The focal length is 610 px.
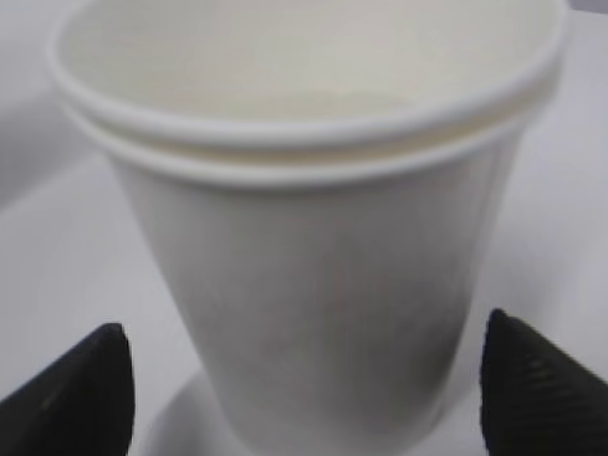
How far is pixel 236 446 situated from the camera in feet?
0.447

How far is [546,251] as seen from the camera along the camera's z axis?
0.179 metres

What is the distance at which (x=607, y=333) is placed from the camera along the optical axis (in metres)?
0.152

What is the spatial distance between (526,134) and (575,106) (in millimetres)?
33

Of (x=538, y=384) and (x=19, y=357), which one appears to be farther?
(x=19, y=357)

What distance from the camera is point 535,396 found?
9.7cm

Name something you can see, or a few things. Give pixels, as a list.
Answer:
- cup (323, 281)

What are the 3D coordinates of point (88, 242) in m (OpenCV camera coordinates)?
(-0.070, 0.005, 0.201)

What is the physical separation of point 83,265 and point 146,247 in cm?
1.9

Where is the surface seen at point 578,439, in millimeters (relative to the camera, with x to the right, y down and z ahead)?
(38, 29, 85)

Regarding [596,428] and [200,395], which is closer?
[596,428]

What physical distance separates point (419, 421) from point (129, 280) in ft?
0.314

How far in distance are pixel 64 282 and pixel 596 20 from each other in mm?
284

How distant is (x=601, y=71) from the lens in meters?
0.268

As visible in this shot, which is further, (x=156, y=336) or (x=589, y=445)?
(x=156, y=336)

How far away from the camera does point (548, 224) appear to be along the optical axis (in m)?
0.188

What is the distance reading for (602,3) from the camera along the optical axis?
14.25 inches

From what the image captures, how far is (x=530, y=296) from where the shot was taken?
16.5 cm
